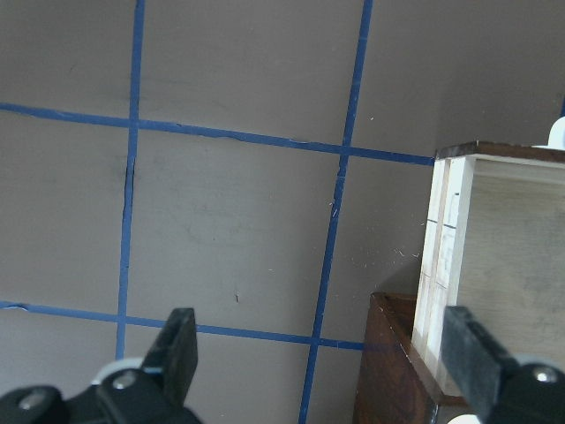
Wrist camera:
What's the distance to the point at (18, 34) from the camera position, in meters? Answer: Looks like 0.442 meters.
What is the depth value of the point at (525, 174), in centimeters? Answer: The camera is 32.9 centimeters from the point at (525, 174).
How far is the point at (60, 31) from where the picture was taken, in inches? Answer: The depth is 17.4 inches.
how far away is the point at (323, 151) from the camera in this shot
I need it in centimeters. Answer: 47.0 centimeters or so.
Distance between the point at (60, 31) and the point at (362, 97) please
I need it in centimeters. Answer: It comes to 33.5 centimeters.
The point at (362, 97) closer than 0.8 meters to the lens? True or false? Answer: true
